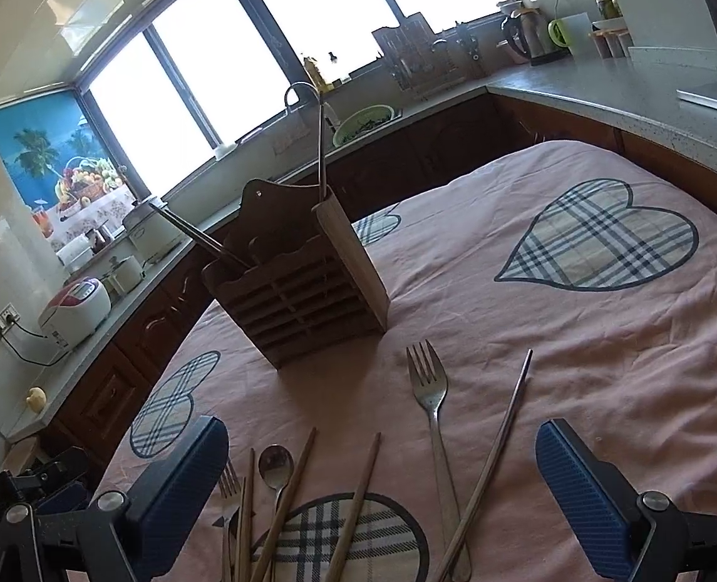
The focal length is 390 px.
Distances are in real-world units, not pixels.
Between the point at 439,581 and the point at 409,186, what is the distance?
135.4cm

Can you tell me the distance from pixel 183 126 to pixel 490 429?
2368mm

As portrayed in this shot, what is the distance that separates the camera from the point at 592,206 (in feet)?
1.07

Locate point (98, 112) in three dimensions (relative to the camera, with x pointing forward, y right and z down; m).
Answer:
(1.899, -1.705, -1.178)

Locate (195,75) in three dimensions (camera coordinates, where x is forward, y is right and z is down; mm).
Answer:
(1829, -951, -1247)

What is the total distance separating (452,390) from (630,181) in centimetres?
30.2

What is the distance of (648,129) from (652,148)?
0.04 m

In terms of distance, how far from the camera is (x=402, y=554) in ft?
0.56

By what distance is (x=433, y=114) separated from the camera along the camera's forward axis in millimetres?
1252

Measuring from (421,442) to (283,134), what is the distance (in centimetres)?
186.0

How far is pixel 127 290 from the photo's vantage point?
1406 mm

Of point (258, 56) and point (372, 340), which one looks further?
point (258, 56)

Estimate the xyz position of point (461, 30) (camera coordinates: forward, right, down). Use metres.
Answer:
(1.339, 0.420, -1.128)

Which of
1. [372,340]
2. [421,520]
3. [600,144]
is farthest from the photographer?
[600,144]

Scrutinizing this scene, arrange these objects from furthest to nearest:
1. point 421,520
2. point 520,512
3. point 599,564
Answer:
point 421,520, point 520,512, point 599,564

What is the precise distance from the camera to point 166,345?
1.26 m

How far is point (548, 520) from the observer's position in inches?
5.72

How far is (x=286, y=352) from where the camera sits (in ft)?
1.28

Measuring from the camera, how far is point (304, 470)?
258 mm

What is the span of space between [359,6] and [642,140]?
1760mm

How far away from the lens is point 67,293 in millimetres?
1104

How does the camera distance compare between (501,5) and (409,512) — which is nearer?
(409,512)
